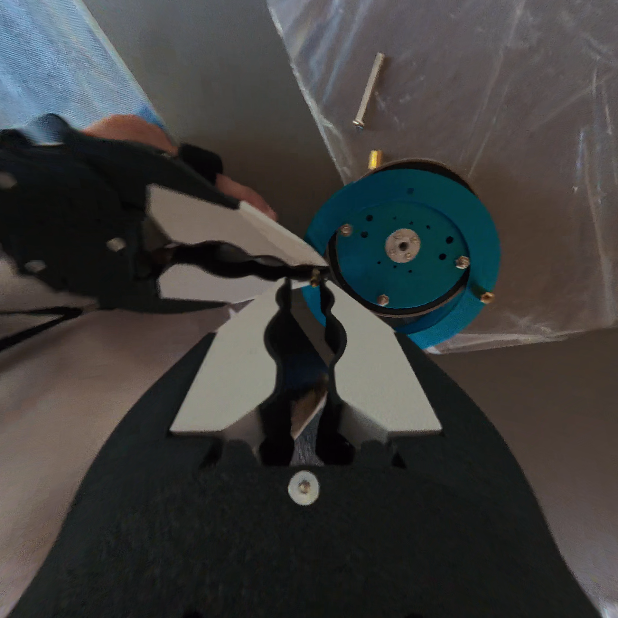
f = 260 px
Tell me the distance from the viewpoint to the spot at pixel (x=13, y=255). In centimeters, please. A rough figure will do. Around 12 centimeters.
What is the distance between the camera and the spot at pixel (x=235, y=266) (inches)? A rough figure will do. I'd say 6 inches.
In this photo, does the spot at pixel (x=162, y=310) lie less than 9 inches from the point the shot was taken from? yes
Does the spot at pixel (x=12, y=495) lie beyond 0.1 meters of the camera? yes
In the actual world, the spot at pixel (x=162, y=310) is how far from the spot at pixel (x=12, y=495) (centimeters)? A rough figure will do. Around 15 centimeters.
